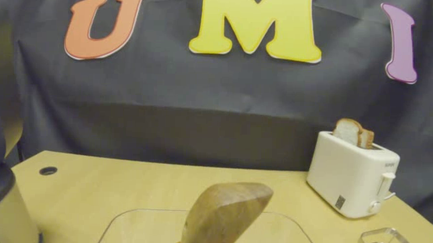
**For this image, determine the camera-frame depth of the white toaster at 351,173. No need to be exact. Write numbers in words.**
fifteen inches

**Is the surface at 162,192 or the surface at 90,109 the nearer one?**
the surface at 162,192

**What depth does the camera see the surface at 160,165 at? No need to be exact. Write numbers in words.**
twenty-three inches

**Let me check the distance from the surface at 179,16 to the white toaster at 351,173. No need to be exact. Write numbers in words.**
twenty-five inches

